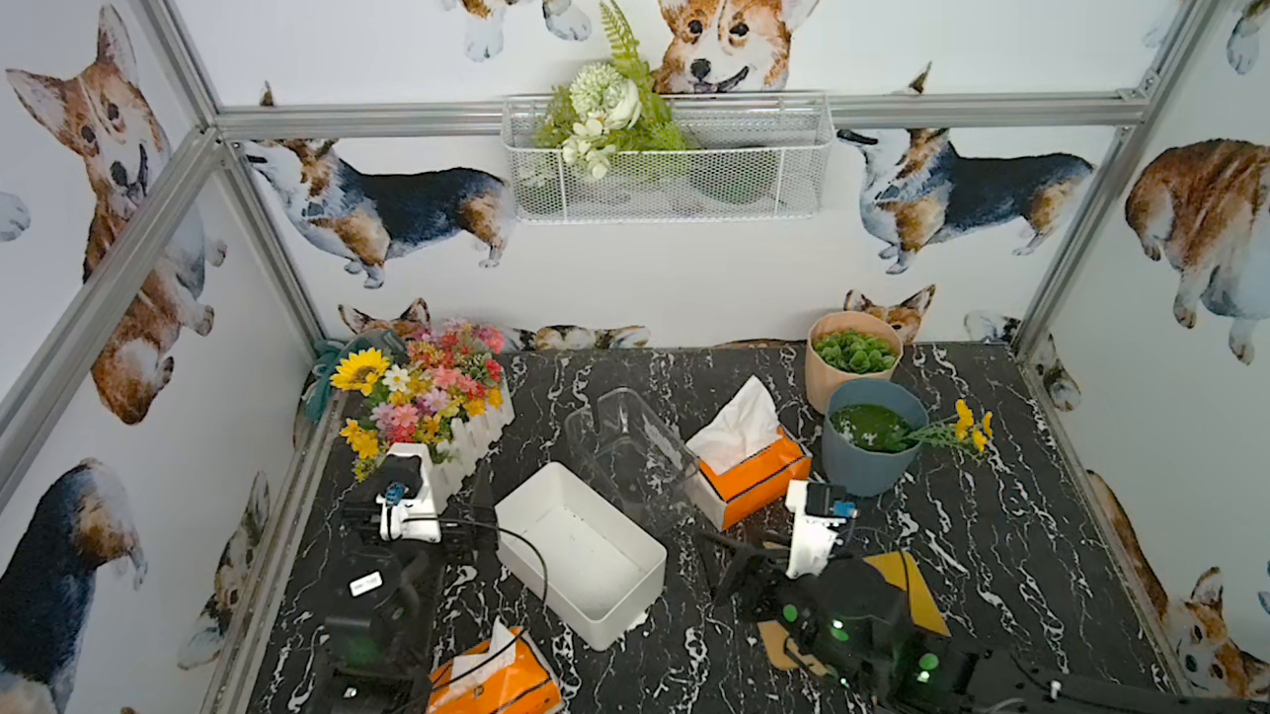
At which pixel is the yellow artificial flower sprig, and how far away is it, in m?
(968, 430), 0.934 m
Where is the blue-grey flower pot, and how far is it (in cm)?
(873, 431), 103.7 cm
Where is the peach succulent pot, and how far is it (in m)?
(840, 348), 1.068 m
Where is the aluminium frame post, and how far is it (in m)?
(1069, 278), 1.139 m
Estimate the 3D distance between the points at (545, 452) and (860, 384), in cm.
47.0
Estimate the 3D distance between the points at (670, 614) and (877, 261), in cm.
63.2
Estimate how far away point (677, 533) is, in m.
1.019
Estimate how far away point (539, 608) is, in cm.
95.3
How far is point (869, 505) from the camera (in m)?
1.044
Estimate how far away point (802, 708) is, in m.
0.867
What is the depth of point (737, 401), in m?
1.020
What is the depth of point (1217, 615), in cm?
88.5
